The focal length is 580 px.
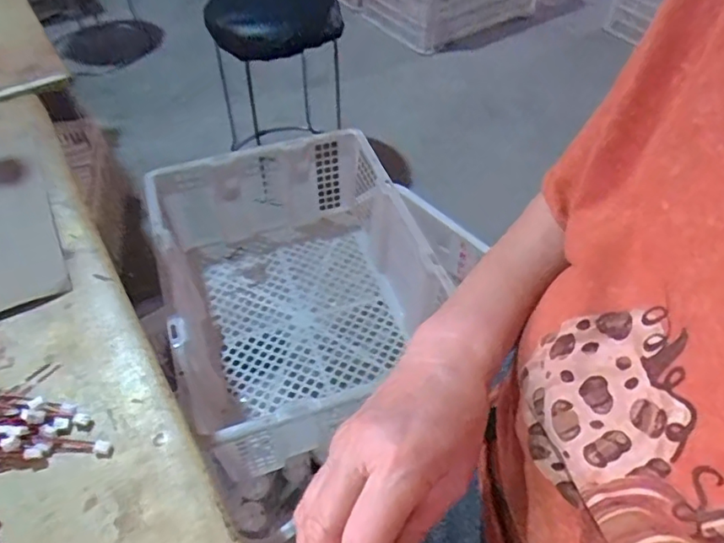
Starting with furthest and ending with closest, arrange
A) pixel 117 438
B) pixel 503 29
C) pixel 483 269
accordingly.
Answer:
pixel 503 29, pixel 483 269, pixel 117 438

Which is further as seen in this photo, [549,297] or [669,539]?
[549,297]

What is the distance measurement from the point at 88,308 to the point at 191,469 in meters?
0.146

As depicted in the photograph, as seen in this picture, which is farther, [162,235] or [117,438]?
[162,235]

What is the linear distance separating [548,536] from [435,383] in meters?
0.100

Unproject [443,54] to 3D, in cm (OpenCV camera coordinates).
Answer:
(28.3, -75.5, 201.7)

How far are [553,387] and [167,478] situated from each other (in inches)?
8.37

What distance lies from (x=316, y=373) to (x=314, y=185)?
339 millimetres

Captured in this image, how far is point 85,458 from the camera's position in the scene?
32.7 cm

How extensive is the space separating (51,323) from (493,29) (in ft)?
6.893

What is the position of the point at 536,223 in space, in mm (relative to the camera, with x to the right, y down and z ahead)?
(127, -35, 424)

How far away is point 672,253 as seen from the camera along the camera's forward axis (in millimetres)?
251

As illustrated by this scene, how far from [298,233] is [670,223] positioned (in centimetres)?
78.7

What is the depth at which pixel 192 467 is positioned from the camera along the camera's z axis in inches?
12.75

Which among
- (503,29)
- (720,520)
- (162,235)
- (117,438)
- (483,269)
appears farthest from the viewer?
(503,29)

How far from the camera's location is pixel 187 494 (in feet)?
1.024

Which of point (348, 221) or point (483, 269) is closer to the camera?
point (483, 269)

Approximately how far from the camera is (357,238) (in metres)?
0.997

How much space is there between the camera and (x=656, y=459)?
0.248 metres

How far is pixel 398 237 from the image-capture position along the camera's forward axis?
33.24 inches

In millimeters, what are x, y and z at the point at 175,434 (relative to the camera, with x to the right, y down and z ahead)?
(-109, 95, 337)

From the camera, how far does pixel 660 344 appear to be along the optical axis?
25.6cm

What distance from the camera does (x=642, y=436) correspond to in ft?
0.834
